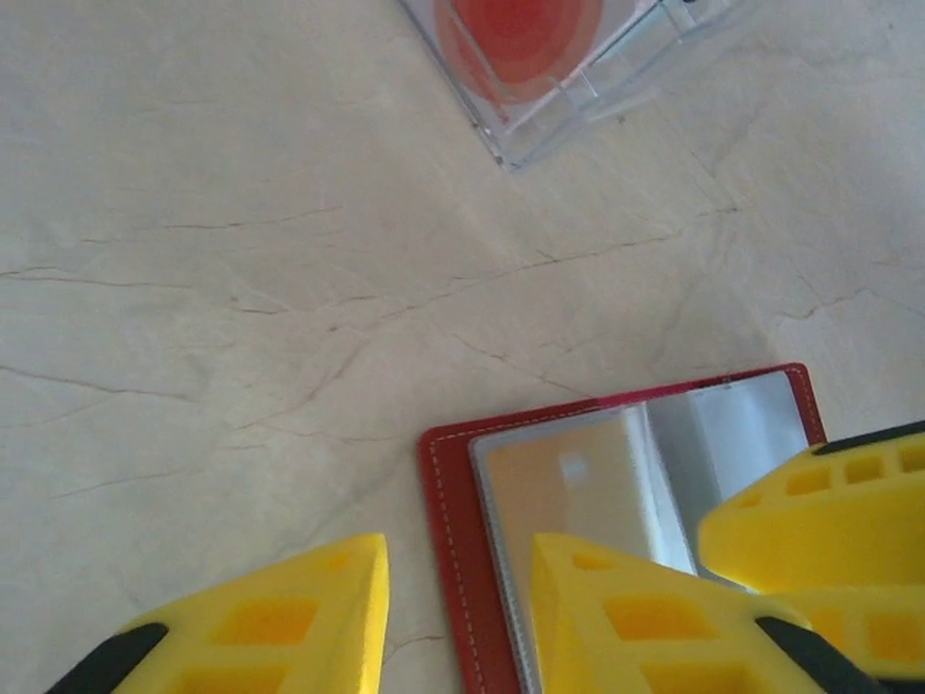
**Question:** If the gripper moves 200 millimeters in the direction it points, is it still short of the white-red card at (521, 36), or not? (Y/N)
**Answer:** N.

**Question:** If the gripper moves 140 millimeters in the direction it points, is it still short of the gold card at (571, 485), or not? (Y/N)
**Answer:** N.

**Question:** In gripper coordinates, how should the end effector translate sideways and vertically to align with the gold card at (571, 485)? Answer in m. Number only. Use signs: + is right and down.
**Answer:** (0.03, 0.04)

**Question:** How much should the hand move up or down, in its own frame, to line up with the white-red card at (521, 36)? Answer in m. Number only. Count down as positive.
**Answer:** -0.08

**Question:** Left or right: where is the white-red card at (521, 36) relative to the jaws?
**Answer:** right

